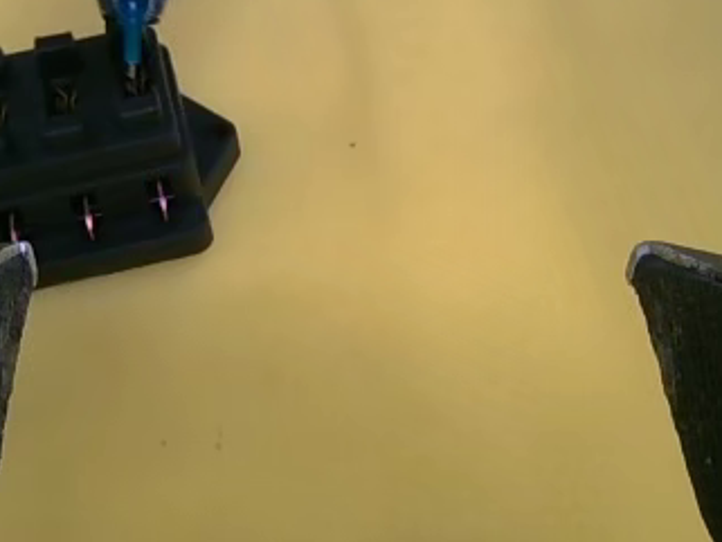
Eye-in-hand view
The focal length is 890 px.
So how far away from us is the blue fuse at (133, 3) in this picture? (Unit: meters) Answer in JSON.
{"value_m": 0.142}

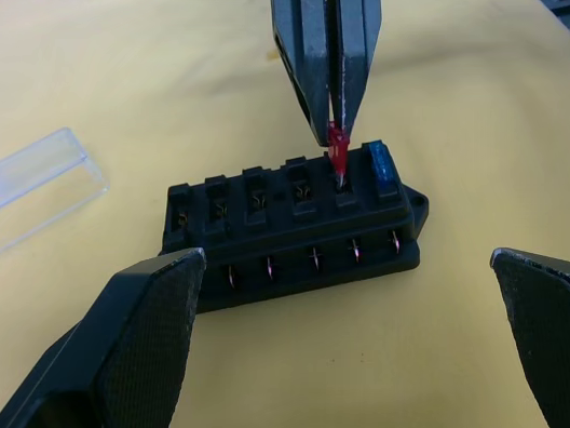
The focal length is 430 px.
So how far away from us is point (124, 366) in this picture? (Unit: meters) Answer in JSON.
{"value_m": 0.064}

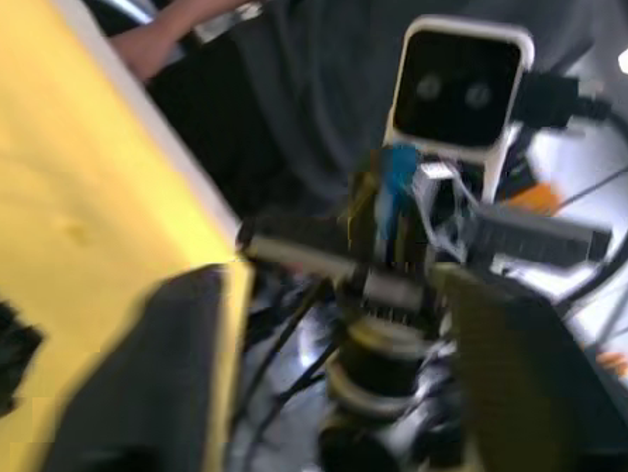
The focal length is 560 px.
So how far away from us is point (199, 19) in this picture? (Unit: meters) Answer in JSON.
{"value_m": 0.843}

